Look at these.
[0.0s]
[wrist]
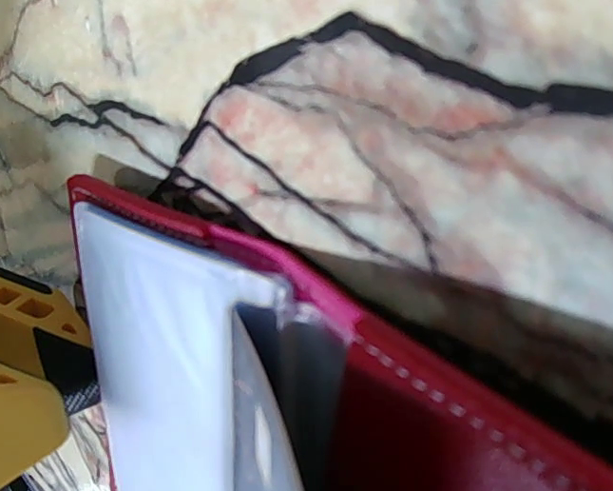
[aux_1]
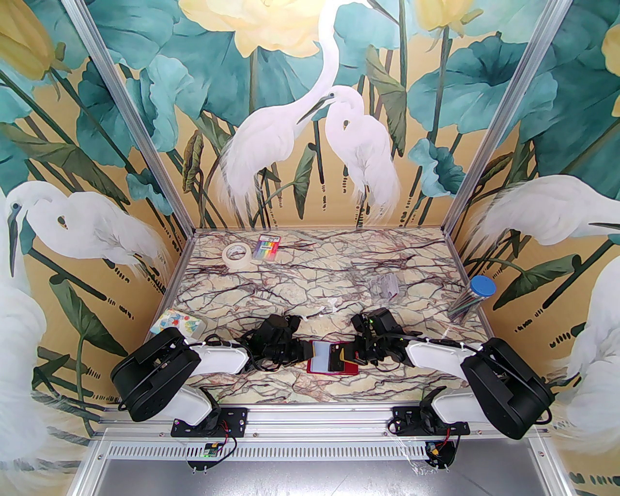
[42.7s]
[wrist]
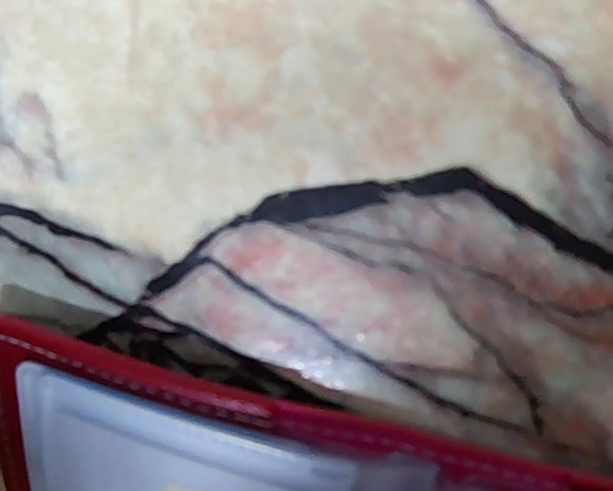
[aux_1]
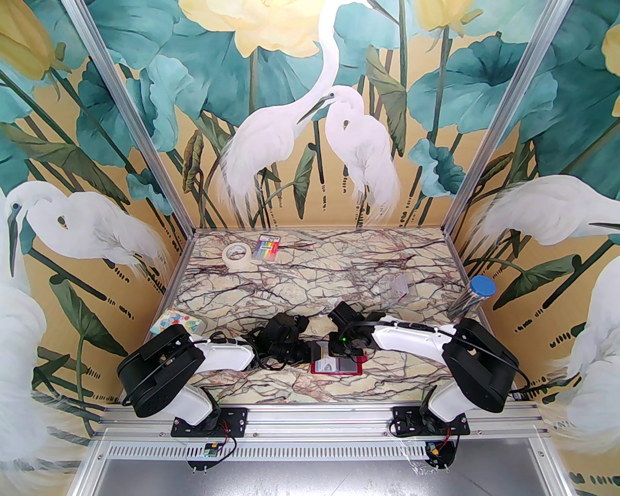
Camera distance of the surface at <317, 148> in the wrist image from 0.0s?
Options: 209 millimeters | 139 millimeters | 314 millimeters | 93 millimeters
93 millimeters
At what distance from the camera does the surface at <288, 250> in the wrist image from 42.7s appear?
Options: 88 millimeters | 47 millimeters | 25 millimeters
88 millimeters
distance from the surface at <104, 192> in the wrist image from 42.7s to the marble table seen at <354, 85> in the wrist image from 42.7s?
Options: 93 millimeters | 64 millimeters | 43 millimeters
43 millimeters
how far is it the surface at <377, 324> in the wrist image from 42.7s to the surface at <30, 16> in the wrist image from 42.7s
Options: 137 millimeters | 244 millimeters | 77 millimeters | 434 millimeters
77 millimeters
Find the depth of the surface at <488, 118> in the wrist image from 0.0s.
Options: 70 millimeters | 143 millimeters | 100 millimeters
70 millimeters
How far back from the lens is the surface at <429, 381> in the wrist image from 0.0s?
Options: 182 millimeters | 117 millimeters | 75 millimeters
75 millimeters
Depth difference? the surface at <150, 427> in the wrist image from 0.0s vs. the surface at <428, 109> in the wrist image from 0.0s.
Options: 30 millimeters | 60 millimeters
60 millimeters
